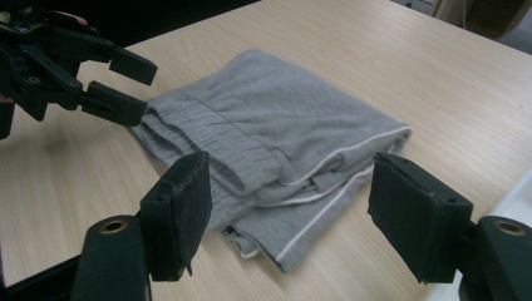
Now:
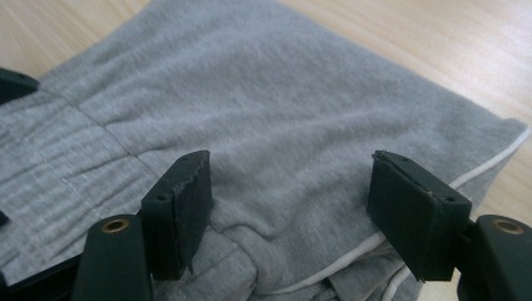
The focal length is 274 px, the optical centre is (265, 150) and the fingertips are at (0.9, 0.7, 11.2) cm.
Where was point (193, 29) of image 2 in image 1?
[256, 75]
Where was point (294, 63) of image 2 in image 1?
[305, 94]
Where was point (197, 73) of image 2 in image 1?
[259, 94]
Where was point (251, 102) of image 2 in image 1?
[283, 109]
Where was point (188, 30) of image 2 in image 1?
[253, 76]
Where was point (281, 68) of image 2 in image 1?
[298, 95]
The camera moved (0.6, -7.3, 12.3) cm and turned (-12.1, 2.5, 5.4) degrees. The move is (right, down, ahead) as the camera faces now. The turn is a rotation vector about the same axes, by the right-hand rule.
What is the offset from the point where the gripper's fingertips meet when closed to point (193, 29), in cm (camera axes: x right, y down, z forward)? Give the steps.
In image 1: (256, 75)
Lens distortion: small
Without the rotation = (256, 75) rotated by (12.1, -2.5, -5.4) degrees = (232, 10)
Disparity in x = 232 - 193 = 39 px
Pixels from centre = 232 - 265 = -33 px
Depth = (focal length * move right - pixels from centre * move ahead) / disparity = (274 * 0.6 - (-33) * 12.3) / 39 = (164.4 - (-405.9)) / 39 = 570.3 / 39 = 14.6 cm
Right of the camera = (x - centre x) * depth / focal length = (193 - 265) * 14.6 / 274 = -3.8 cm
Down from the camera = (y - centre y) * depth / focal length = (29 - 150) * 14.6 / 274 = -6.4 cm
Offset = (right, down, depth) - fingertips = (-3.8, -6.4, 14.6) - (0.9, 0.7, 11.2) = (-4.7, -7.1, 3.4) cm
Is that point where the fingertips would close? no
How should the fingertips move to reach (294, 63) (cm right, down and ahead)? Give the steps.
In image 1: (305, 94)
Lens distortion: small
Without the rotation = (305, 94) rotated by (12.1, -2.5, -5.4) degrees = (287, 27)
Disparity in y = 27 - 63 = -36 px
Pixels from centre = 27 - 150 = -123 px
Depth = (focal length * move down - pixels from centre * move ahead) / disparity = (274 * (-7.3) - (-123) * 12.3) / (-36) = (-2000.2 - (-1512.9)) / (-36) = -487.3 / (-36) = 13.5 cm
Right of the camera = (x - centre x) * depth / focal length = (294 - 265) * 13.5 / 274 = 1.4 cm
Down from the camera = (y - centre y) * depth / focal length = (63 - 150) * 13.5 / 274 = -4.3 cm
Offset = (right, down, depth) - fingertips = (1.4, -4.3, 13.5) - (0.9, 0.7, 11.2) = (0.5, -5.0, 2.3) cm
Is that point where the fingertips would close? no
